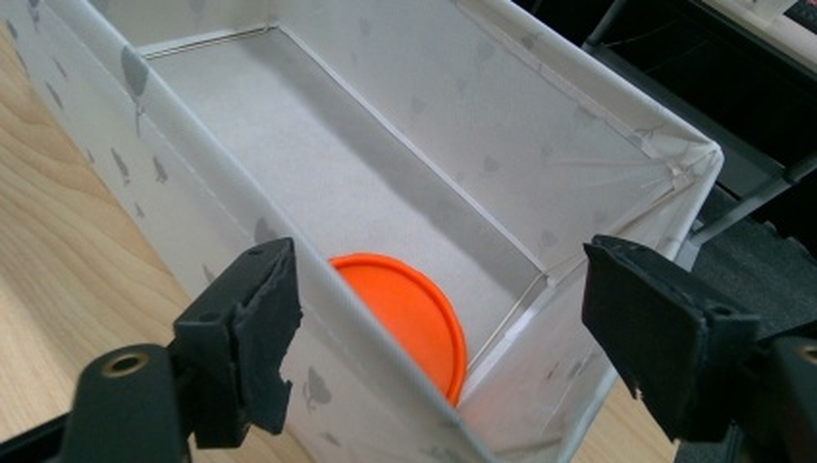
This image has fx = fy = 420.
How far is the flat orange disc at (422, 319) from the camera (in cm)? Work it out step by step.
Physical size ≈ 12.3 cm
Edge pixels: (365, 253), (466, 370)
Size in the image = √((466 − 365)² + (370 − 253)²) = 155 px
Depth = focal length × physical size / size in the image = 420 × 12.3 / 155 = 33.3 cm
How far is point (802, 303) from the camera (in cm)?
168.2
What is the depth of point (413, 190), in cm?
43.5
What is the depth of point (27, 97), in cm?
36.5
